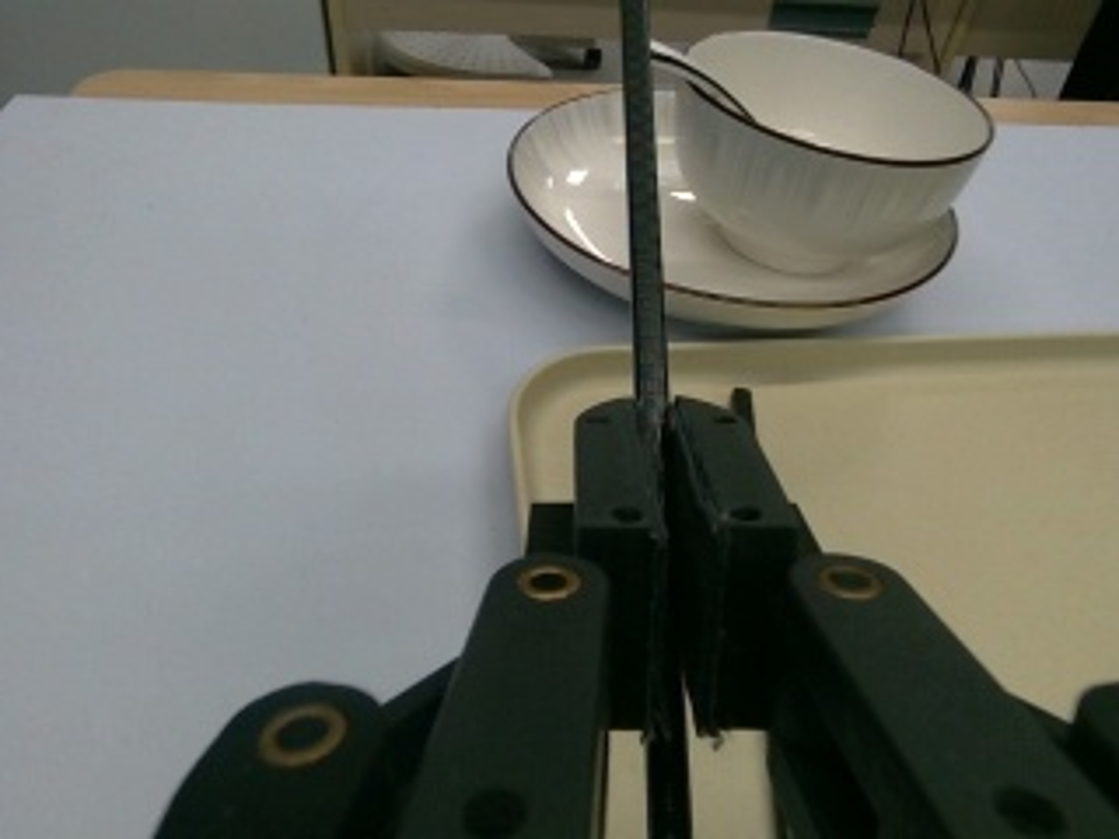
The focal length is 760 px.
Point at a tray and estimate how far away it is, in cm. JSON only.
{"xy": [1075, 477], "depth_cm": 24.3}
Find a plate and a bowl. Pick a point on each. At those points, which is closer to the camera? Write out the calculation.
Plate: pixel (547, 173), depth ≈ 32.4 cm
Bowl: pixel (820, 183), depth ≈ 24.4 cm
Comparison: 24.4 < 32.4
Closer: bowl
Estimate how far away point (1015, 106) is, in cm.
53.6
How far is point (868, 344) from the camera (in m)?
0.264
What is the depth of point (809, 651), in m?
0.066
